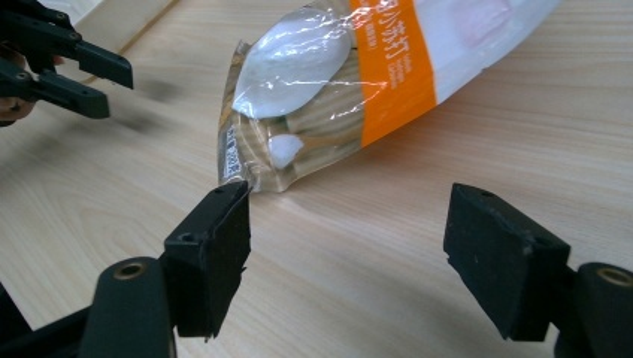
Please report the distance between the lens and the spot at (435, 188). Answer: 15.6cm, roughly.
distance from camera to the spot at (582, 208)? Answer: Its depth is about 13.0cm.
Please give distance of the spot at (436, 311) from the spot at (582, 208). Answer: I get 7.2cm.
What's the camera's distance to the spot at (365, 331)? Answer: Close to 13.5cm.
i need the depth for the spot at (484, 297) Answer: The depth is 7.9cm.
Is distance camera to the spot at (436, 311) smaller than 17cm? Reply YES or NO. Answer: YES
